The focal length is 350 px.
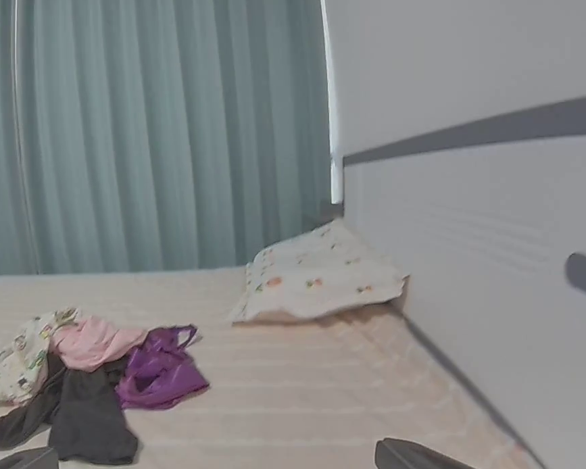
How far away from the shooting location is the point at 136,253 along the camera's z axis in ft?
5.783

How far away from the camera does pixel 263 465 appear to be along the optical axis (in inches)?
15.92

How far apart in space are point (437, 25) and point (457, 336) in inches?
23.32

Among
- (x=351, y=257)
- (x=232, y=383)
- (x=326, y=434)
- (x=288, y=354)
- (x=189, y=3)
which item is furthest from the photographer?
(x=189, y=3)

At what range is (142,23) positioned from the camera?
5.222 ft

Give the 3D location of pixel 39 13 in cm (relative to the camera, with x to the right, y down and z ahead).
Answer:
(-134.1, -132.2, 148.8)

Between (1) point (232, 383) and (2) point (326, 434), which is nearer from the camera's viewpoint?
(2) point (326, 434)

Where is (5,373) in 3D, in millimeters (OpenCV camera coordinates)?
(-520, 251, 468)

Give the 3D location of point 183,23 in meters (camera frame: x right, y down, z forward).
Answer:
(-0.509, -1.105, 1.621)

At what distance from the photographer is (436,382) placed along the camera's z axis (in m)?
0.591

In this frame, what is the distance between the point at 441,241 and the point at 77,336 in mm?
730

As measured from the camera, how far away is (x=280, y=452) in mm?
433

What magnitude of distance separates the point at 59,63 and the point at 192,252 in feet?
4.287

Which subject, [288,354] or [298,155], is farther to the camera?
[298,155]

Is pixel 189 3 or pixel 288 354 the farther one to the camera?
pixel 189 3

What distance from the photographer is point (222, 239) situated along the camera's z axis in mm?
1812

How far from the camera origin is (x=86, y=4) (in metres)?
1.528

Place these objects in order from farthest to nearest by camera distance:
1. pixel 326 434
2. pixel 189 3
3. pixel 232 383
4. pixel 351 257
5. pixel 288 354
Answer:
1. pixel 189 3
2. pixel 351 257
3. pixel 288 354
4. pixel 232 383
5. pixel 326 434

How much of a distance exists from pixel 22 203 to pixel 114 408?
178.6 cm

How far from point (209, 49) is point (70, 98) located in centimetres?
79.3

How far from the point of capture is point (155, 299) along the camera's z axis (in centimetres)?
105.8

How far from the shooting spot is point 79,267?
173.4 cm

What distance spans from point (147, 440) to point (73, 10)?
2139 mm
